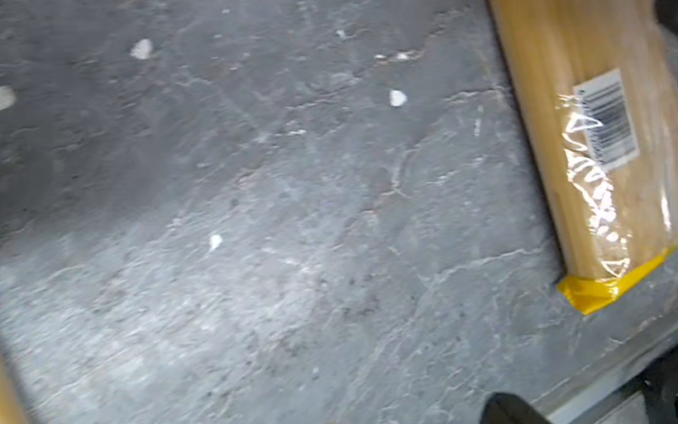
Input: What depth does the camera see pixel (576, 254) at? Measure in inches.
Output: 11.5 inches
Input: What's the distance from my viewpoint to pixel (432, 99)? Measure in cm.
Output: 25.7 centimetres
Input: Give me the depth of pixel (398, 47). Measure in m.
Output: 0.244 metres
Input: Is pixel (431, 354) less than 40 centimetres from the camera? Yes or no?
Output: Yes
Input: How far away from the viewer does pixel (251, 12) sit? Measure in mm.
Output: 204 millimetres
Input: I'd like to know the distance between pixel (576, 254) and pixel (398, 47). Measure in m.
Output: 0.125 metres
